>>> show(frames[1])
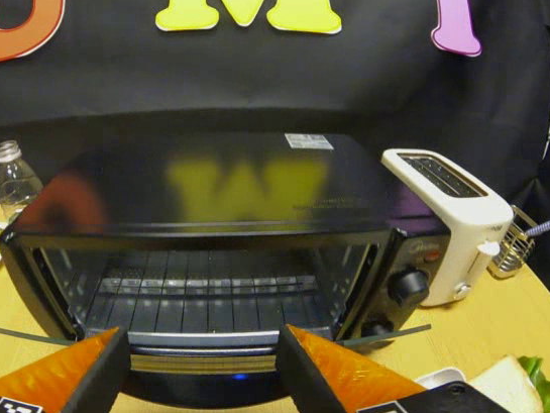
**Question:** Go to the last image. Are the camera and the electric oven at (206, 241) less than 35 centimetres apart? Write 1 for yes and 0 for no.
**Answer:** 1

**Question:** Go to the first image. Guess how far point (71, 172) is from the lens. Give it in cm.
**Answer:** 23.9

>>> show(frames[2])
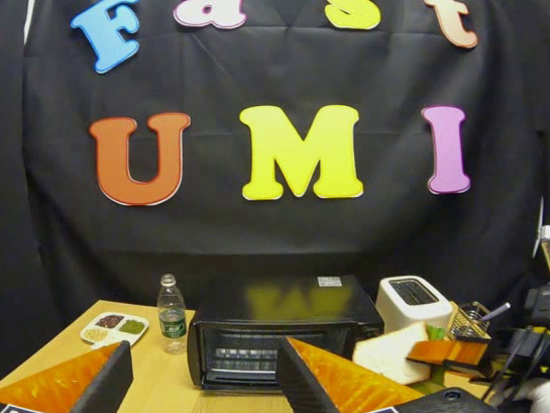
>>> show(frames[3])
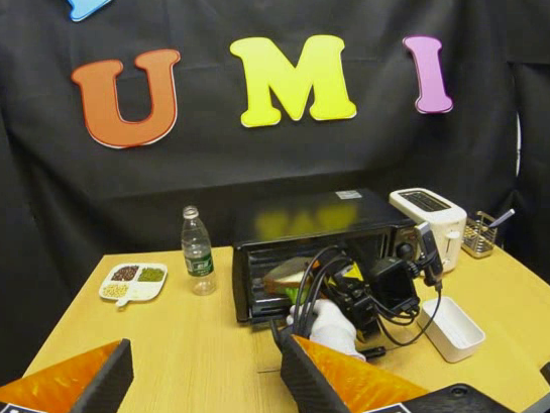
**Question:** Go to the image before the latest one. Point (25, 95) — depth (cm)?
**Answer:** 72.7

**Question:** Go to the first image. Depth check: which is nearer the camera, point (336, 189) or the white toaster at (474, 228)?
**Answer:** point (336, 189)

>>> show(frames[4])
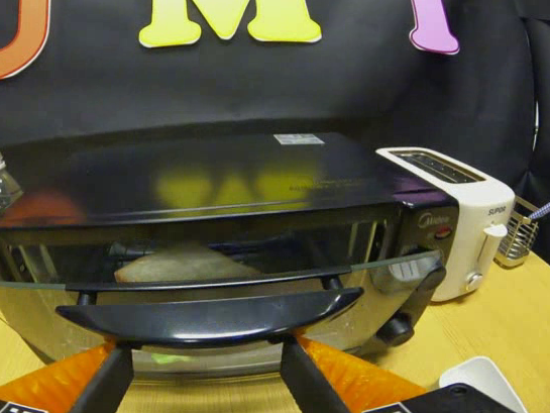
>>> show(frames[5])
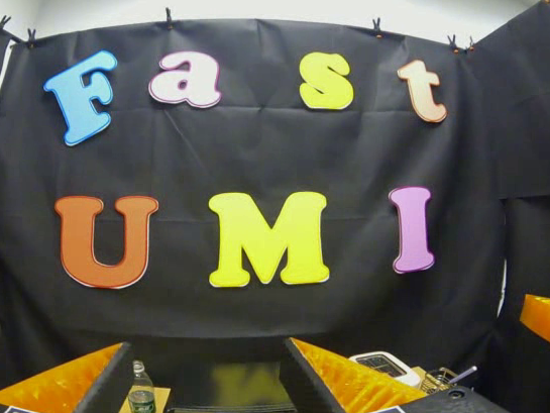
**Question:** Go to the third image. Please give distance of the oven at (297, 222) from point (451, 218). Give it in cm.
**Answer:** 33.7

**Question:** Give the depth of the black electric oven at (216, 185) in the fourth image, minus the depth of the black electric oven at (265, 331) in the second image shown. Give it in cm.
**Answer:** -26.9

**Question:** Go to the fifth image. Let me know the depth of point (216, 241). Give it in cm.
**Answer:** 83.4

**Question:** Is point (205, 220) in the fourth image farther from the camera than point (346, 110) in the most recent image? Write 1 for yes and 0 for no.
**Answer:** 0

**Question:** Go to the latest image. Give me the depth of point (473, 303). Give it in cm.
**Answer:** 89.7

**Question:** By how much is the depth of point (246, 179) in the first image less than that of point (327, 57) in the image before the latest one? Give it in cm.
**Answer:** 29.8

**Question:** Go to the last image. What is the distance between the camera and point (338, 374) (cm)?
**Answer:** 11.3

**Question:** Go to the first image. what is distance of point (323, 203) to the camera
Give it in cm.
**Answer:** 21.6

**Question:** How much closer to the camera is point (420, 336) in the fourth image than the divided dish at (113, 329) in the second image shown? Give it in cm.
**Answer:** 35.8

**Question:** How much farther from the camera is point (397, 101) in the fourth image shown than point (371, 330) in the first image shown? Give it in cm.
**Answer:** 34.9

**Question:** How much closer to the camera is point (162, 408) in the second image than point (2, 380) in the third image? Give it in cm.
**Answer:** 7.6

